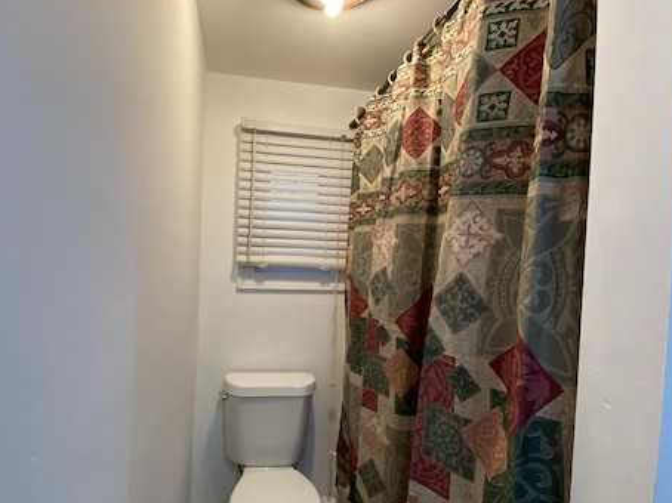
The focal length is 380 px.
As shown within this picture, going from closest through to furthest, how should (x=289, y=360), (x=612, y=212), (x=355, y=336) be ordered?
(x=612, y=212)
(x=355, y=336)
(x=289, y=360)

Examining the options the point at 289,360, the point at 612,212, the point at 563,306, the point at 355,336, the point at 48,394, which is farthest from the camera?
the point at 289,360

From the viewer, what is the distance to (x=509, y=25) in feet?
2.93

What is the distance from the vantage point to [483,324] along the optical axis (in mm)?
886

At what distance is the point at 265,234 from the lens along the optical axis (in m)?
1.82

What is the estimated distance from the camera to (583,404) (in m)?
0.57

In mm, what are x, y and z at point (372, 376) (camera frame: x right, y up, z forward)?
(117, -434, 1317)

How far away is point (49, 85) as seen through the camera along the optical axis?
1.29ft

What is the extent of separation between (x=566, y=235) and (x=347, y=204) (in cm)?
127

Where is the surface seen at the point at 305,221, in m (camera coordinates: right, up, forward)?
(-0.16, 0.14, 1.87)

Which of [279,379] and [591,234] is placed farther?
[279,379]

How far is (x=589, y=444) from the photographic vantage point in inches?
21.7

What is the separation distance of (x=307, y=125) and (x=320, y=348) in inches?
43.4

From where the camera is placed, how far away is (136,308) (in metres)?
0.69

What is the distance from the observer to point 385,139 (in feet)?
4.76

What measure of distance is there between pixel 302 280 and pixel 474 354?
1.11m

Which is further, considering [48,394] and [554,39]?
[554,39]

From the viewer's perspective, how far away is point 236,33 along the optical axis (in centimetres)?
155

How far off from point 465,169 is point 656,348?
536 mm

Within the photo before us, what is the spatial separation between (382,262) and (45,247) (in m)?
1.05

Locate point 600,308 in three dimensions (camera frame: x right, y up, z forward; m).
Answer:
(0.36, -0.08, 0.55)

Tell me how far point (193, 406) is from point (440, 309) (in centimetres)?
124

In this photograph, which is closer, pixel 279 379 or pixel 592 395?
pixel 592 395
